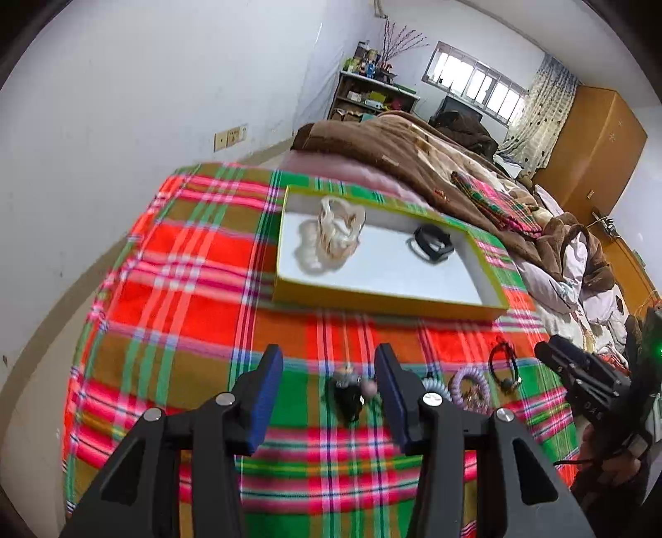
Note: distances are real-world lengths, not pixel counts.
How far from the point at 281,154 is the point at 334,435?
1790mm

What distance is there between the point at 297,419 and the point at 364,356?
0.077m

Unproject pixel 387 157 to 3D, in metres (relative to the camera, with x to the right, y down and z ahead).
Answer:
(0.137, -0.286, 0.513)

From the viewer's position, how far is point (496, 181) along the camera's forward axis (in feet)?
3.964

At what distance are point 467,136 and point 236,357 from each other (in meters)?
2.478

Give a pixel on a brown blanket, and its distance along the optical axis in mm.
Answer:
(406, 145), 656 mm

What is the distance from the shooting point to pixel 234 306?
0.654ft

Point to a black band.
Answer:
[432,244]

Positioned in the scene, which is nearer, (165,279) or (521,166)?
(165,279)

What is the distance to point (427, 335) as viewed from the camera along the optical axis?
0.765ft

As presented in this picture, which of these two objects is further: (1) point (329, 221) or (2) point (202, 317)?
(1) point (329, 221)

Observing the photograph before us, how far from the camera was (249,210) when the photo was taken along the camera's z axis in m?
0.285

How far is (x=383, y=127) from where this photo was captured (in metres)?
0.699

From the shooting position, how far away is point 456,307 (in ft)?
0.777

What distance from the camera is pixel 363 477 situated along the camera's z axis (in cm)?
13.9

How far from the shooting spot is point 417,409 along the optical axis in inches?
2.86

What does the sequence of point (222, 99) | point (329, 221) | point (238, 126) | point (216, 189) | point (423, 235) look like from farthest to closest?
point (238, 126) > point (222, 99) > point (423, 235) > point (216, 189) > point (329, 221)

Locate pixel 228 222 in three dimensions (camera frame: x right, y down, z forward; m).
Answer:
(-0.109, -0.069, 0.261)

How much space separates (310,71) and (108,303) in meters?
1.852

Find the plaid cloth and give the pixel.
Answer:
(186, 289)

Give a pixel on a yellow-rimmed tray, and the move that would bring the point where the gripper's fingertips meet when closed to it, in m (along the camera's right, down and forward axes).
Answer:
(384, 301), offset (0.050, -0.021, 0.087)

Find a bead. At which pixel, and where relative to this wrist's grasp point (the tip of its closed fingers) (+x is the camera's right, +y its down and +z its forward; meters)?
(504, 366), offset (0.209, 0.061, 0.105)

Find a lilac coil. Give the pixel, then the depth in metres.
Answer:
(469,387), 0.208 metres
